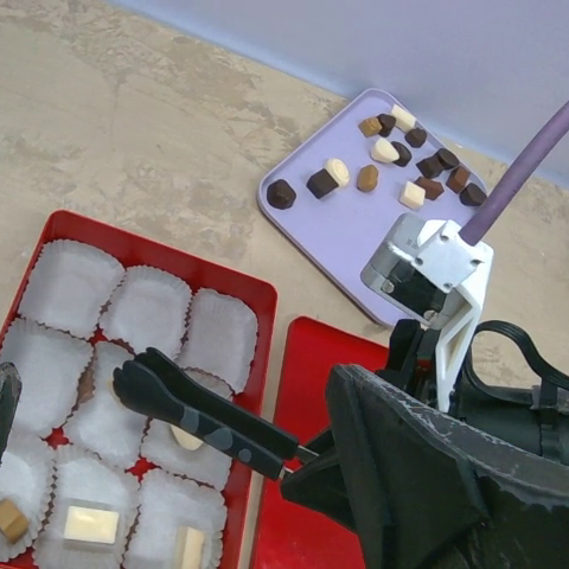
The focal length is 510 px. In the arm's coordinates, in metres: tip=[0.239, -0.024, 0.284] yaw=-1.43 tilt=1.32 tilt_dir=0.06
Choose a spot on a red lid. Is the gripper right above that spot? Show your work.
Red lid: pixel (301, 539)
Going straight down, the gripper lands at: (84, 478)
Gap right in the picture ≈ 0.181 m
Gap up in the picture ≈ -0.038 m
Picture right, in the arm's axes = (cos(yaw), sin(yaw)) = (cos(-1.43), sin(-1.43)) = (0.140, -0.990)
Picture up, in the arm's axes = (-sin(yaw), cos(yaw)) = (0.990, 0.140)
Move = gap right * picture right + gap up * picture up = 0.181 * (0.140, -0.990) + (-0.038) * (0.990, 0.140) = (-0.012, -0.185) m
New position = tip + move = (0.239, -0.024) + (-0.012, -0.185) = (0.227, -0.209) m
Distance to move = sqrt((-0.012)^2 + (-0.185)^2) = 0.185 m
Lined up (within 0.02 m)? 0.185 >= 0.02, so no
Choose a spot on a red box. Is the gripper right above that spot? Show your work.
Red box: pixel (134, 249)
Going straight down, the gripper lands at: (84, 478)
Gap right in the picture ≈ 0.020 m
Gap up in the picture ≈ 0.181 m
Picture right, in the arm's axes = (cos(yaw), sin(yaw)) = (cos(-1.43), sin(-1.43)) = (0.140, -0.990)
Picture up, in the arm's axes = (-sin(yaw), cos(yaw)) = (0.990, 0.140)
Move = gap right * picture right + gap up * picture up = 0.020 * (0.140, -0.990) + 0.181 * (0.990, 0.140) = (0.182, 0.006) m
New position = tip + move = (0.239, -0.024) + (0.182, 0.006) = (0.421, -0.018) m
Distance to move = sqrt(0.182^2 + 0.006^2) = 0.182 m
Lined up (within 0.02 m)? 0.182 >= 0.02, so no
